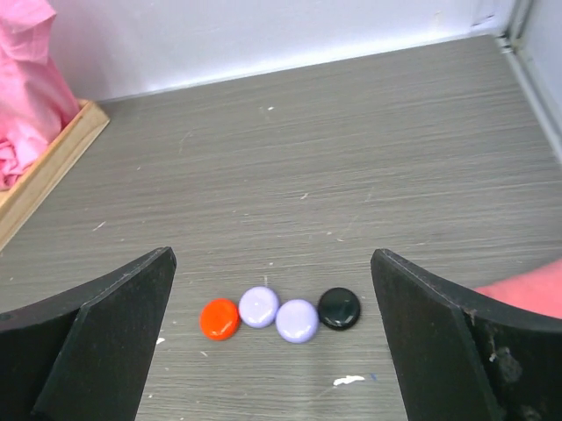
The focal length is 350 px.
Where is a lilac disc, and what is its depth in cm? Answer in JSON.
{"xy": [297, 316], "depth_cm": 39.1}
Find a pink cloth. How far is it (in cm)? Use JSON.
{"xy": [38, 101], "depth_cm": 59.4}
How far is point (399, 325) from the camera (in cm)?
11.7
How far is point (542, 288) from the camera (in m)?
0.32
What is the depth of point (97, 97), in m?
0.79
